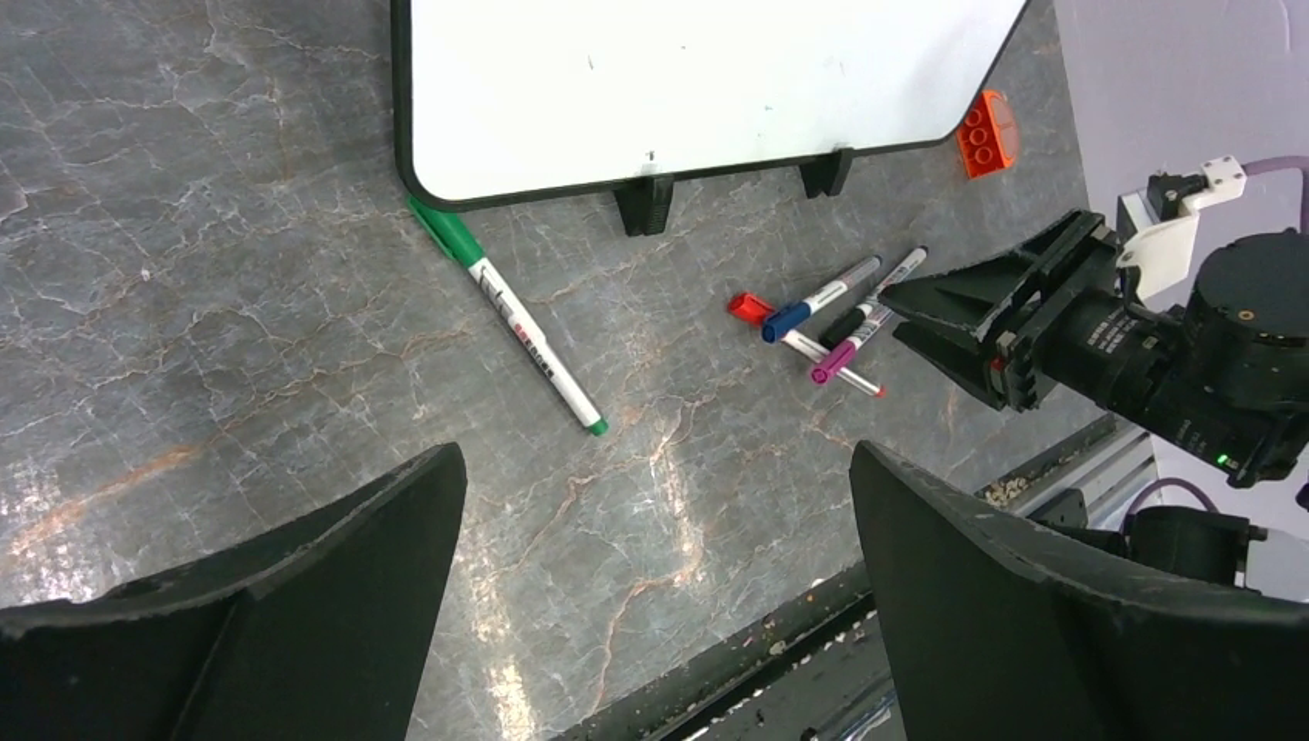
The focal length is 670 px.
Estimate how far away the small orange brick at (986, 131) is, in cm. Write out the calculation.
Physical span ≈ 4.8 cm
Opposite edges: (957, 142), (1015, 122)
Apparent span = √((1015 − 957)² + (142 − 122)²) = 61 px
Depth = focal length × physical span / apparent span = 670 × 4.8 / 61 = 52.7 cm
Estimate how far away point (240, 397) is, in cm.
24.7
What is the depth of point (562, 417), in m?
0.325
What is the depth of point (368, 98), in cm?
28.2
